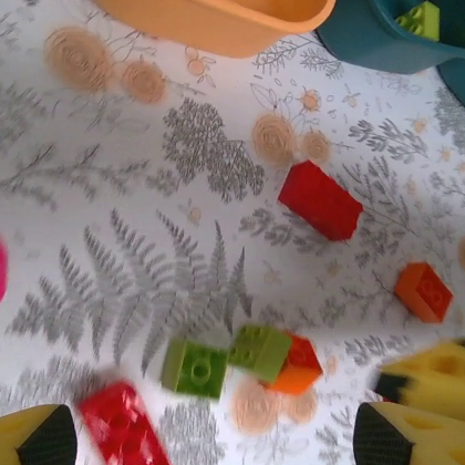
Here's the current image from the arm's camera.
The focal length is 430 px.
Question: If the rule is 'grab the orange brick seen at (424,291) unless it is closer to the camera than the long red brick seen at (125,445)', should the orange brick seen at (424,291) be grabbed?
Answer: yes

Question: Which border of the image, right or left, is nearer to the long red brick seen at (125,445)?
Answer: left

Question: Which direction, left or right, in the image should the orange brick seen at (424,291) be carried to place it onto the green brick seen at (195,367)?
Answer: left

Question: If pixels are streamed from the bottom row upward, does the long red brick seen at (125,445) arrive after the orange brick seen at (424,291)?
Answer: no

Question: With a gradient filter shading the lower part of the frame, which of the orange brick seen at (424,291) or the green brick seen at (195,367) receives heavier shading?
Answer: the green brick

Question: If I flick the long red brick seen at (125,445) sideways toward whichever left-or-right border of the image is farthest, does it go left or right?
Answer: right

